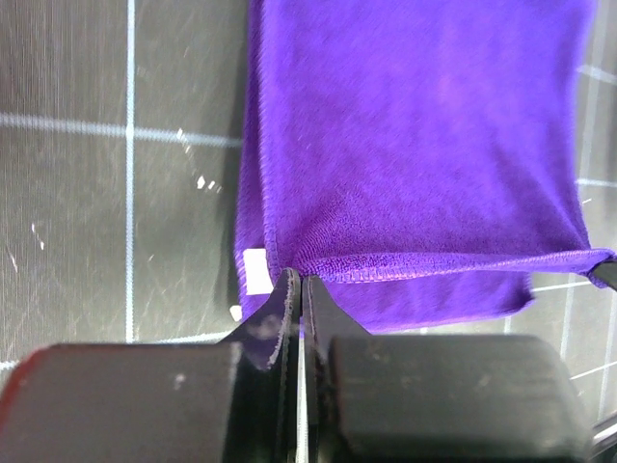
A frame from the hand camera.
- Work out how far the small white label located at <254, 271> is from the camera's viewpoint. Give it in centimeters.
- 21.1 centimeters.
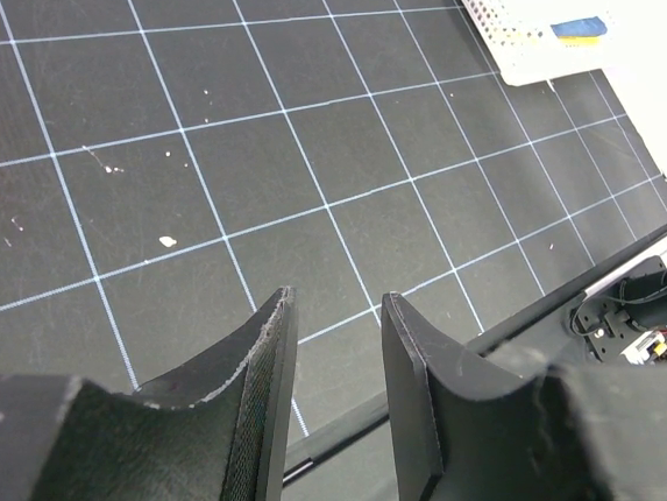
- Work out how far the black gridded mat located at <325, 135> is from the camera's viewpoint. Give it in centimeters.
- 47.1 centimeters.
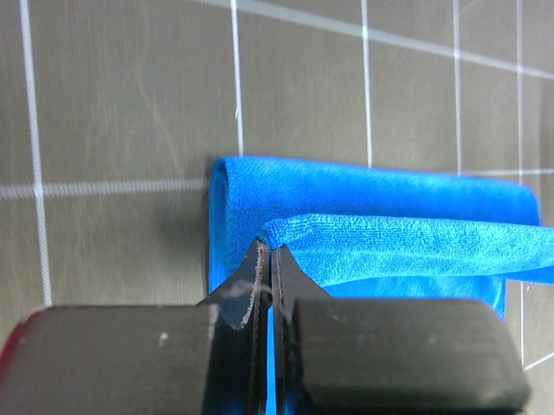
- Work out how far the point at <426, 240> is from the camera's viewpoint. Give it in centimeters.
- 18.8 centimeters.
